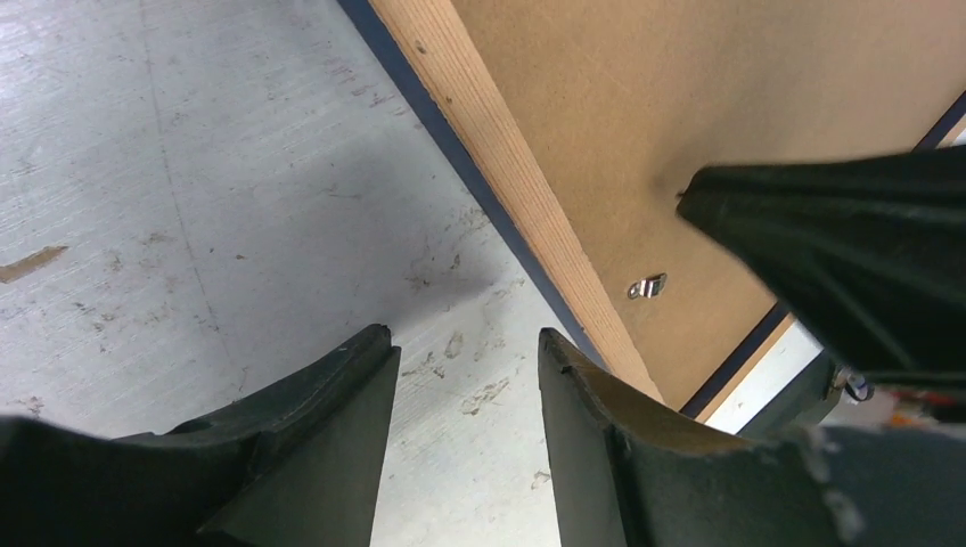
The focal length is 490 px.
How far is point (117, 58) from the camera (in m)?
0.090
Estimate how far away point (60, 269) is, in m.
0.099
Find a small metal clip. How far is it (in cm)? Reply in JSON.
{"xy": [646, 285], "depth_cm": 20.3}
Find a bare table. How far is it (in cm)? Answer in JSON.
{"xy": [171, 172], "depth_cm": 10.3}
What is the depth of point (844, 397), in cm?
49.6
